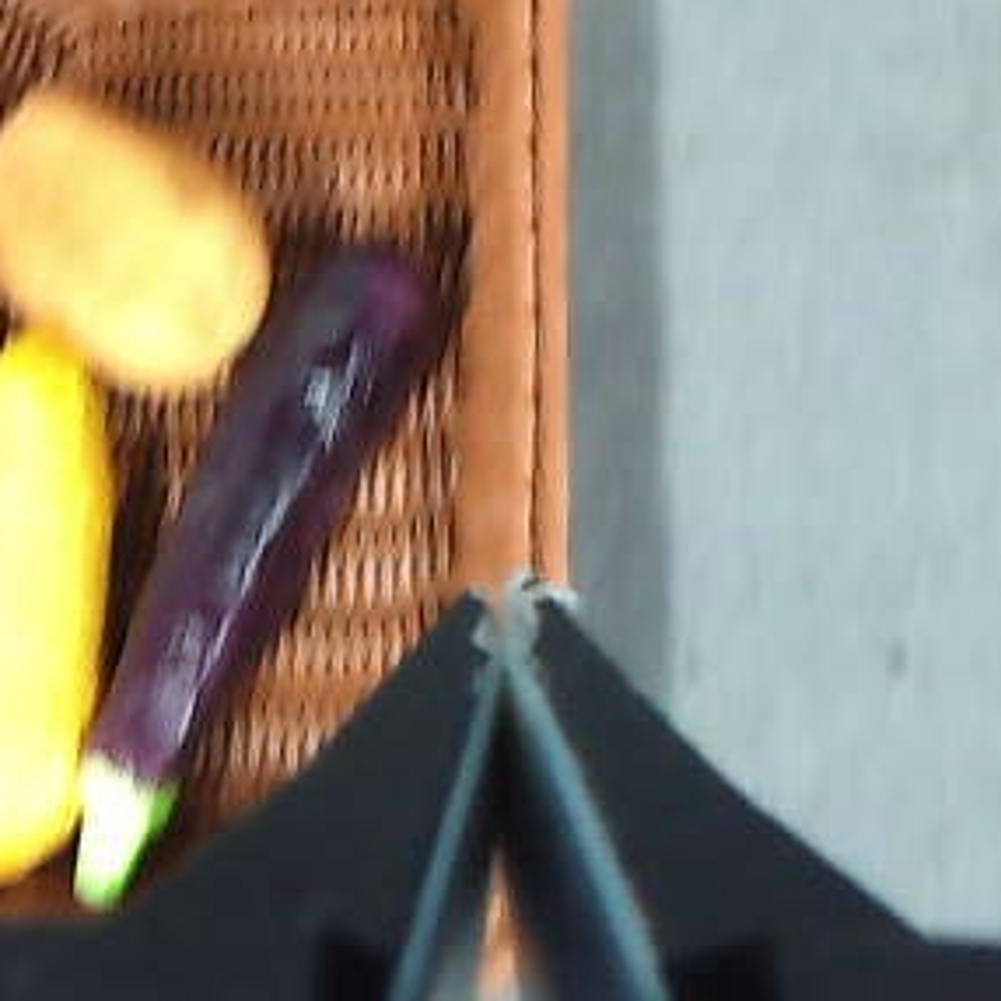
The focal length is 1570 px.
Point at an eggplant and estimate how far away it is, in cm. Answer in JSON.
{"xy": [341, 348], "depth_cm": 39.0}
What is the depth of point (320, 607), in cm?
42.5
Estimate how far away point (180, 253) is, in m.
0.384
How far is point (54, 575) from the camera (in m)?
0.392
